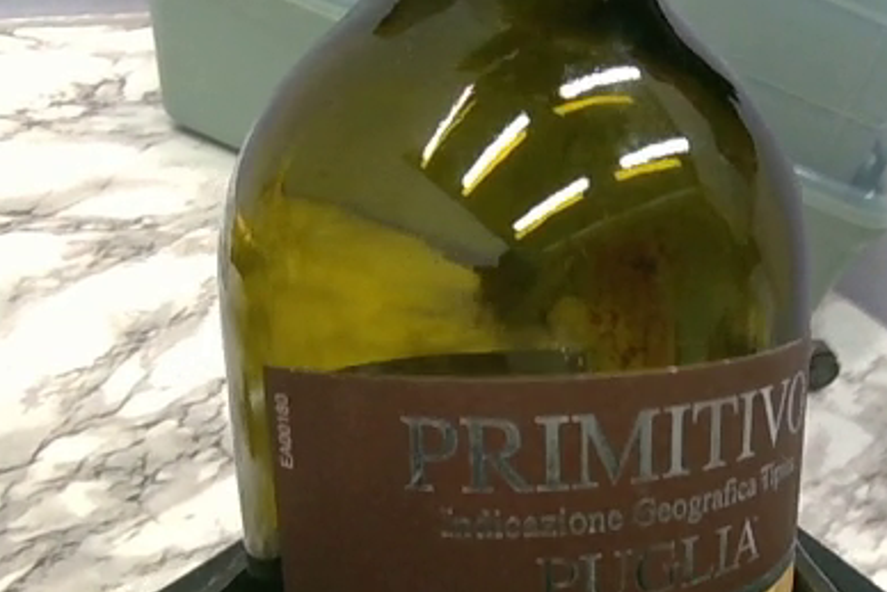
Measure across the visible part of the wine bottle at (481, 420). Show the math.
Physical size ≈ 6.6 cm
Edge pixels: (234, 420), (803, 420)
Size in pixels = 803 - 234 = 569 px
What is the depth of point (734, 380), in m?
0.09
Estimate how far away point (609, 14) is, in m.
0.10
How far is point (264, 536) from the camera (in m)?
0.10
